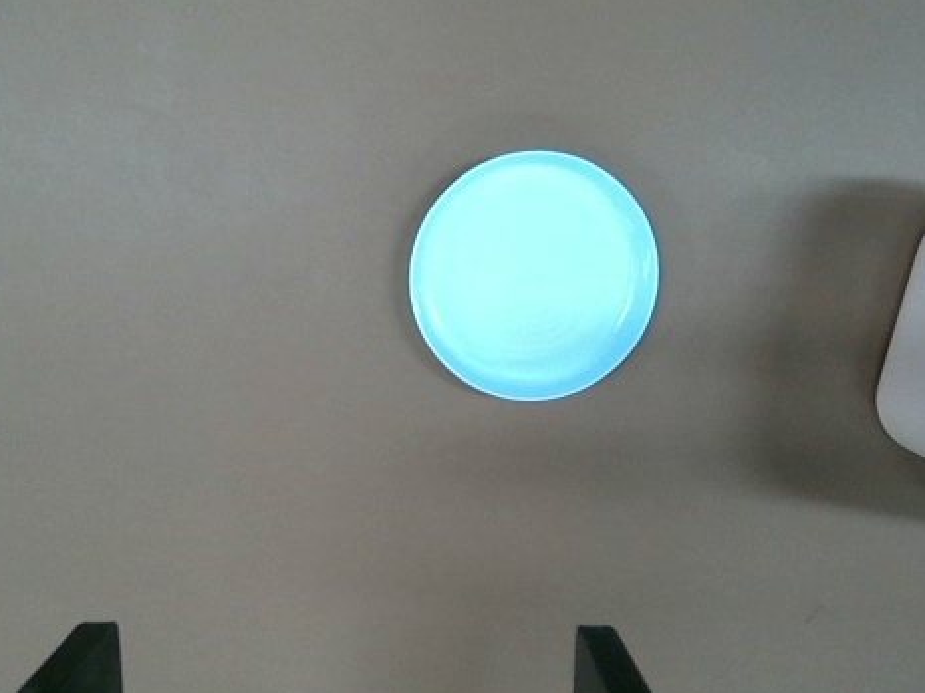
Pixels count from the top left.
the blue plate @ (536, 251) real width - 19 cm
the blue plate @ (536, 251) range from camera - 58 cm
